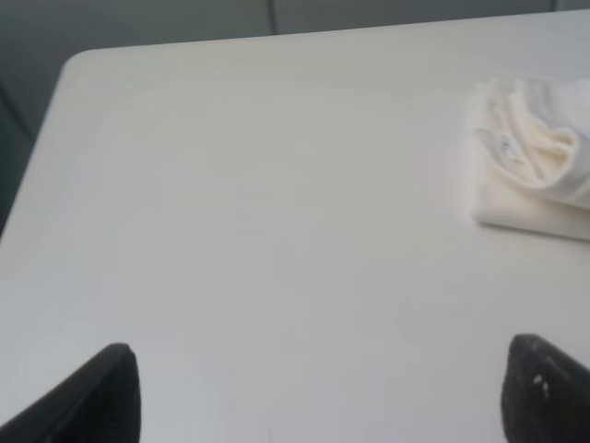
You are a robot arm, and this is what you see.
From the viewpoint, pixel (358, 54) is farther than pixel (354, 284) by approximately 19.3 centimetres.
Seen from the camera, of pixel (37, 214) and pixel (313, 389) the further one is pixel (37, 214).
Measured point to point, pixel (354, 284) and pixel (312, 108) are 21.8 centimetres apart.
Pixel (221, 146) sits 54.7 centimetres from the camera.
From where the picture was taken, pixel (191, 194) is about 50.9 centimetres away.
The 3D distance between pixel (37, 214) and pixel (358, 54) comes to 37.0 centimetres.
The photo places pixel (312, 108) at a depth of 57.4 centimetres.
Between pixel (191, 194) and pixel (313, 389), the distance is 21.5 centimetres.
